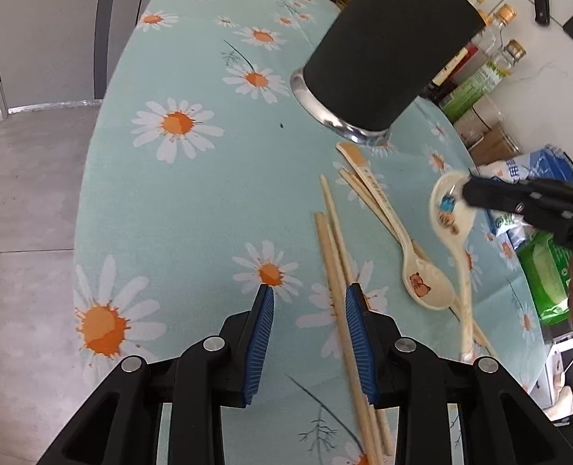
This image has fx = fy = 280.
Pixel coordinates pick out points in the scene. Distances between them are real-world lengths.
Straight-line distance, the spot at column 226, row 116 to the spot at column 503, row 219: 35.0 centimeters.
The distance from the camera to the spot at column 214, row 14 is 26.3 centimeters.
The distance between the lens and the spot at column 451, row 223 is 15.8 centimeters.
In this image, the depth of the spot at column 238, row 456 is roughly 9.6 centimeters.
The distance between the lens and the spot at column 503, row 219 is 28.6 centimeters.
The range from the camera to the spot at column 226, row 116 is 18.7 centimeters.
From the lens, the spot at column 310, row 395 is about 12.4 centimeters away.
